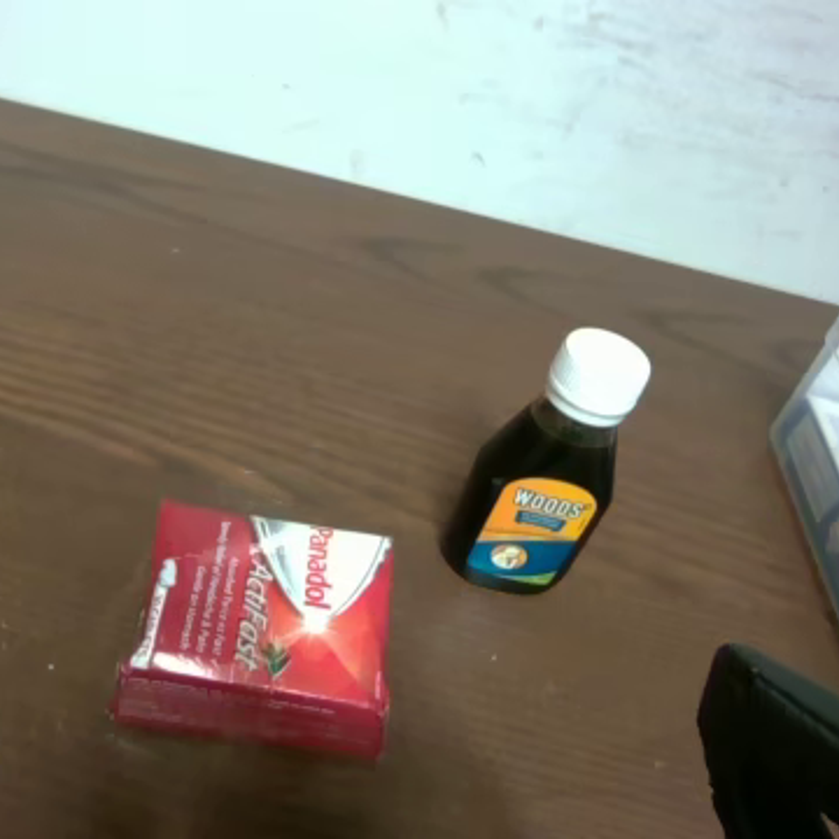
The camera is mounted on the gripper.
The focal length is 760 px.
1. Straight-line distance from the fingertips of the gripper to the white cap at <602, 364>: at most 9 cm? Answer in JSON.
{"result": false}
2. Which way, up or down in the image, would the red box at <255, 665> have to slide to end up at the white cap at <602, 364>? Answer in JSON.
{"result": "up"}
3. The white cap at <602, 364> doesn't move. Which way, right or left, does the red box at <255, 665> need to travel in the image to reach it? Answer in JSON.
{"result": "right"}
